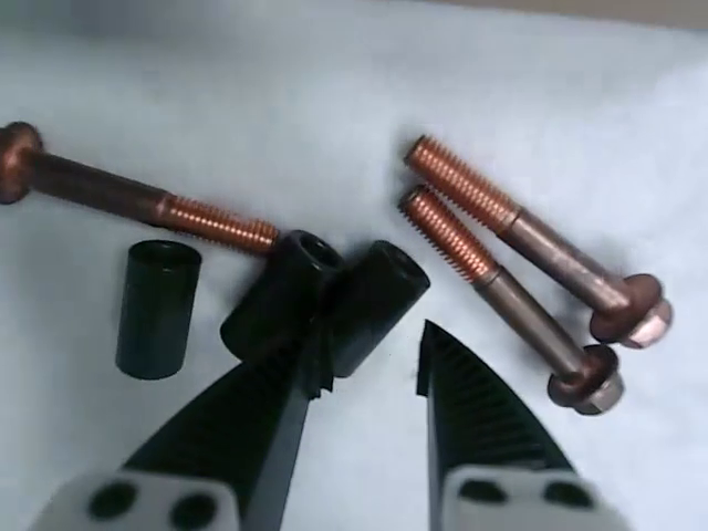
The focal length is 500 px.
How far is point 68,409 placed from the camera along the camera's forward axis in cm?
15.6

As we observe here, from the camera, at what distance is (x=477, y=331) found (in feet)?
0.452

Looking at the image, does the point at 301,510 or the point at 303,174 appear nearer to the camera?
the point at 303,174

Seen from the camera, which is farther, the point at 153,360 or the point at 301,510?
the point at 301,510

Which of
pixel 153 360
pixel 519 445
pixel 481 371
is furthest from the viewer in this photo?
pixel 153 360

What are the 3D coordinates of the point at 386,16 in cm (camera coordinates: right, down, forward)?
(0.5, -5.6, 11.3)

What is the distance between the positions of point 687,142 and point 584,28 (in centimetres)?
3.7

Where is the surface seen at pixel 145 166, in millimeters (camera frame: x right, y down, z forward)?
(-56, -26, 128)

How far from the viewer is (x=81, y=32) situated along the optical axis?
0.390ft

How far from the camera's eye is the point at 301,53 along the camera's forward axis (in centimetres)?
11.7

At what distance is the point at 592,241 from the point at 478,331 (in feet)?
0.123

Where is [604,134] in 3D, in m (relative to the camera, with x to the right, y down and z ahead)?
(0.056, -0.031, 0.118)

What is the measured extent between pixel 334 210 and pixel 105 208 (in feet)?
0.184

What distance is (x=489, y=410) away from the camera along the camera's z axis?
0.320ft

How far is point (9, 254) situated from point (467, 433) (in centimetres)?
13.2

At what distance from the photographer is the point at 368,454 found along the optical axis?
6.08 inches

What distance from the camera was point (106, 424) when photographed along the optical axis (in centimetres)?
15.7

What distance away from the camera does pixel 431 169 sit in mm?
116

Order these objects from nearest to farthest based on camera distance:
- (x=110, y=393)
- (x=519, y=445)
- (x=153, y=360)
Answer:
(x=519, y=445) < (x=153, y=360) < (x=110, y=393)

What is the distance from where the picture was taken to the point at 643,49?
0.367 feet

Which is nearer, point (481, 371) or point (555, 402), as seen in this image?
point (481, 371)

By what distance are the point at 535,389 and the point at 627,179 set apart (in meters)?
0.062

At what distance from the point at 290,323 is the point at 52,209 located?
0.072 m
